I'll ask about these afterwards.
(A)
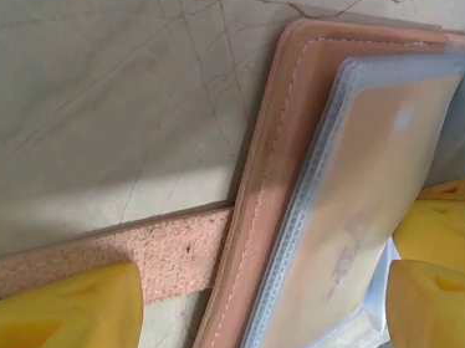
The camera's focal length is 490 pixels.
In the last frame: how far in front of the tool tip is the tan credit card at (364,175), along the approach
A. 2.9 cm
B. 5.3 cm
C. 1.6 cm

A

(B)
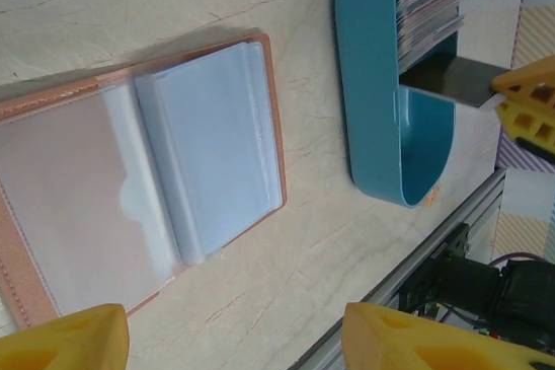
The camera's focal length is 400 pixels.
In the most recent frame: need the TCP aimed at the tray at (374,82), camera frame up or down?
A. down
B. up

B

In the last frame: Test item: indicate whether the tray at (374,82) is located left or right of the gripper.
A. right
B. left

A

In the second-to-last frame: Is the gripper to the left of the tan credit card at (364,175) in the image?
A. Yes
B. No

A

